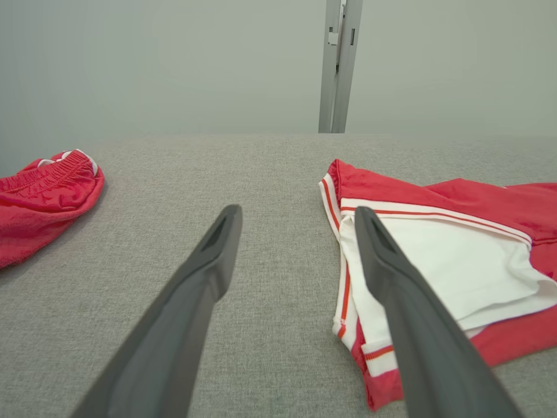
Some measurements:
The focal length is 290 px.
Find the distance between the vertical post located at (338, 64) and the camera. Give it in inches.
27.2 in.
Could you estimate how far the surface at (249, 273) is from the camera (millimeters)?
234 mm.
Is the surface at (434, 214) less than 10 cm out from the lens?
No.
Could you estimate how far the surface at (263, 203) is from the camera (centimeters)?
30.1 cm.
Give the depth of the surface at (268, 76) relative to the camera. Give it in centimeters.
70.4 cm.
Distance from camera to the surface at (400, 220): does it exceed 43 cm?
No.
